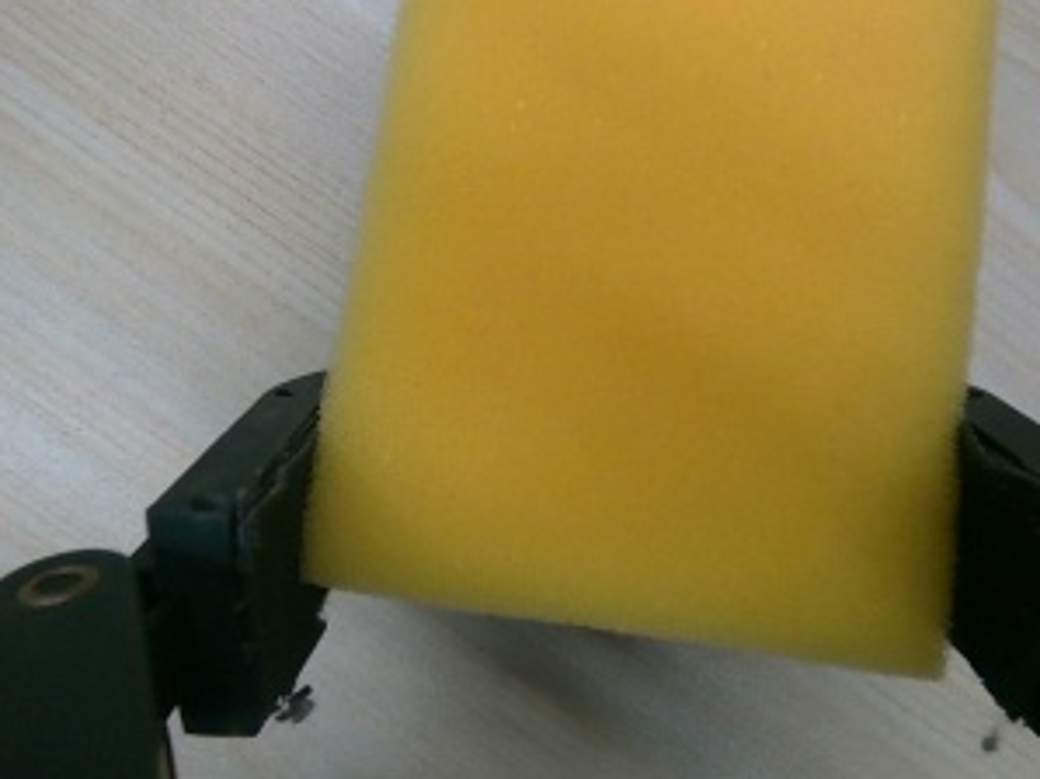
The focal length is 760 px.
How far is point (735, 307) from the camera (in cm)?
7.9
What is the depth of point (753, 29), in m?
0.081
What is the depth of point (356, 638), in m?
0.131
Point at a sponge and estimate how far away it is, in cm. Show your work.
Location: (641, 405)
Opposite edges: (356, 265), (969, 314)
Size in the image = √((969 − 356)² + (314 − 265)²) = 615 px
Physical size ≈ 6.7 cm
Depth = focal length × physical size ÷ size in the image = 760 × 6.7 ÷ 615 = 8.3 cm
